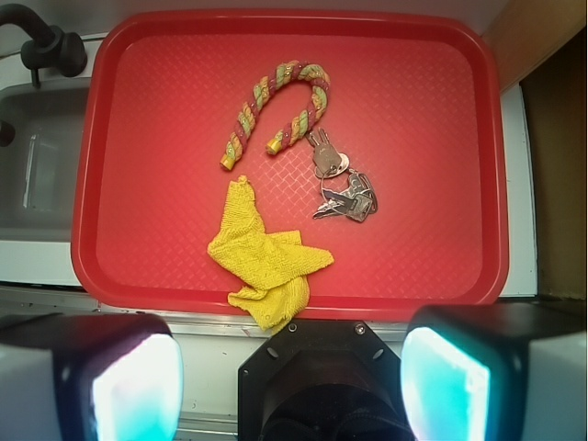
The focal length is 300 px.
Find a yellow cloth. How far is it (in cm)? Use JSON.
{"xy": [265, 259], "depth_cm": 28.6}
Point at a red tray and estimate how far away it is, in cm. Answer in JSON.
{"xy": [478, 165], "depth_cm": 30.7}
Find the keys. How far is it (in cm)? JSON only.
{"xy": [344, 198], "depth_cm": 30.5}
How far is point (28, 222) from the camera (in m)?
0.33
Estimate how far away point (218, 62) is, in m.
0.32
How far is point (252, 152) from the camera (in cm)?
31.3
